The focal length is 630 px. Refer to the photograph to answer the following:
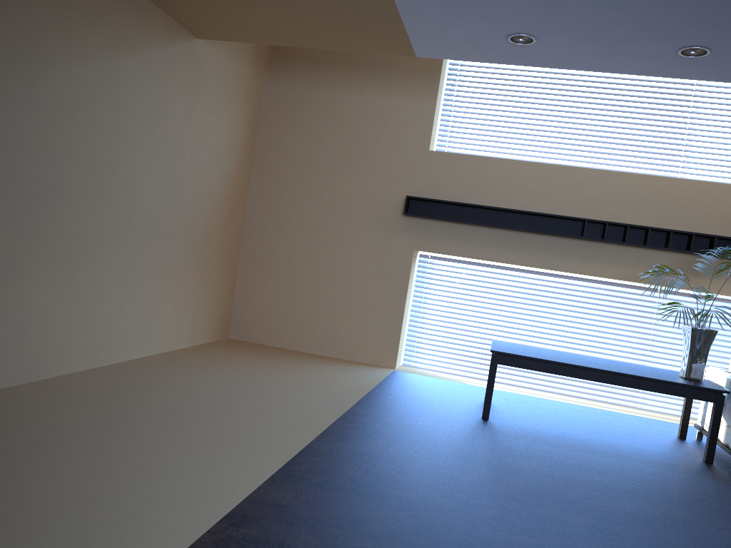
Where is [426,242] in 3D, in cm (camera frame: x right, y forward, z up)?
(70, 722, 54)

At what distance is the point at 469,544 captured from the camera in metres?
2.91

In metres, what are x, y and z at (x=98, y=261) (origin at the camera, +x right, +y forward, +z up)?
(-2.12, 5.02, 0.23)

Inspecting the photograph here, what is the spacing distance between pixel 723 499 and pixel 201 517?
3.42m

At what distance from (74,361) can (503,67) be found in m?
5.54

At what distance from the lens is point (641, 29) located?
4.27 meters

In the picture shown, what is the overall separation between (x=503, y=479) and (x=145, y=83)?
4173mm

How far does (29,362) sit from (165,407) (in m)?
1.03

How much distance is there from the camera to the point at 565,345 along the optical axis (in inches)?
286

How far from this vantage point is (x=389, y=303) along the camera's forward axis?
24.0 ft

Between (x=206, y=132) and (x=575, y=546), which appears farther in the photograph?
(x=206, y=132)

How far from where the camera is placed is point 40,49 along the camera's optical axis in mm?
4096

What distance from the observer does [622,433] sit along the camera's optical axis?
5715 mm

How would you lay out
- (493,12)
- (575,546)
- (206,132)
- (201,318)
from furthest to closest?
1. (201,318)
2. (206,132)
3. (493,12)
4. (575,546)

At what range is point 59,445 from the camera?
3.36 meters

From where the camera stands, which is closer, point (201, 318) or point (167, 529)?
point (167, 529)

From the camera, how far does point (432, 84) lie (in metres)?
7.16

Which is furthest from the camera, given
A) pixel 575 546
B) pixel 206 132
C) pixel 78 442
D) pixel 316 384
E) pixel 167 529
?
pixel 206 132

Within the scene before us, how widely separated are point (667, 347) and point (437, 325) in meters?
2.55

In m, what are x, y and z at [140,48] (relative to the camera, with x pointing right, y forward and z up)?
(-1.82, 5.12, 1.96)

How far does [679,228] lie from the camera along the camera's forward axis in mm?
6652

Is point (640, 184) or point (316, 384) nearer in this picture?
point (316, 384)

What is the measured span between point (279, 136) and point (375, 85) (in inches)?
50.4
